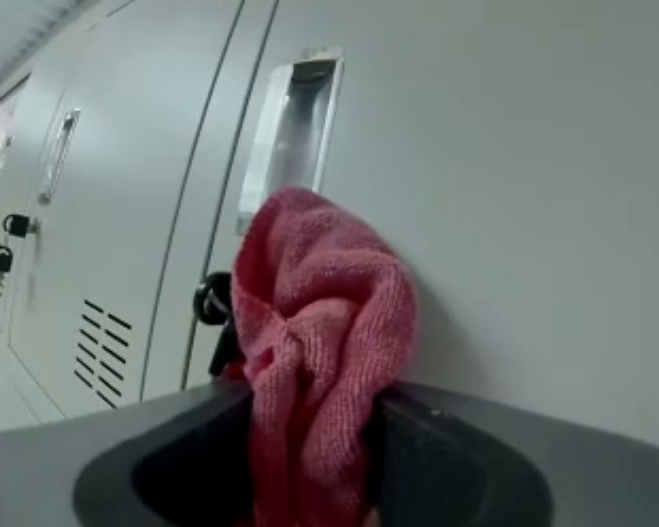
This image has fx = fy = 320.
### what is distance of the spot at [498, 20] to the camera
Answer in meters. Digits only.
0.114

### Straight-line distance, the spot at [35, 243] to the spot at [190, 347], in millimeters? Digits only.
254

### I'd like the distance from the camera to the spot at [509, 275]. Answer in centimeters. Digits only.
10.7

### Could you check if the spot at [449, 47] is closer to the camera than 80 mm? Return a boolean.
False

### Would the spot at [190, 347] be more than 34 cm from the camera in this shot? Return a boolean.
False

